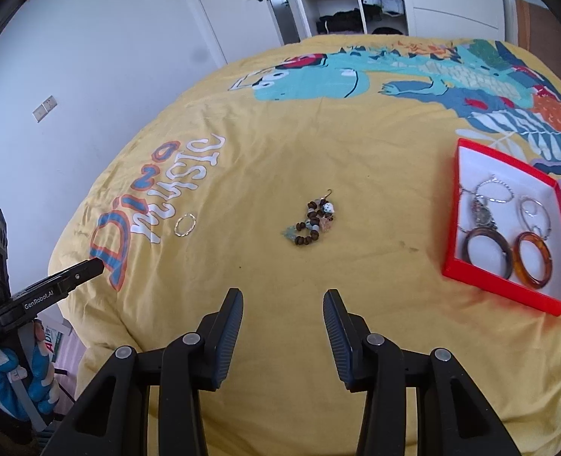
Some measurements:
Input: I'm wondering how far point x=114, y=121 is from the red box @ x=462, y=272. Answer in cm.
Output: 183 cm
Input: Give me the depth of the red box @ x=462, y=272. Answer in cm.
Output: 17 cm
Input: Compute the depth of point x=114, y=121 in camera coordinates. Answer in cm.
Output: 117 cm
Input: Report the depth value at point x=360, y=325. Answer in cm.
Output: 8 cm
Input: From the camera, how far is point x=188, y=125, in cm?
Output: 57 cm
Input: Who is nearer to the camera, point x=393, y=204 or point x=93, y=263?
Output: Point x=93, y=263
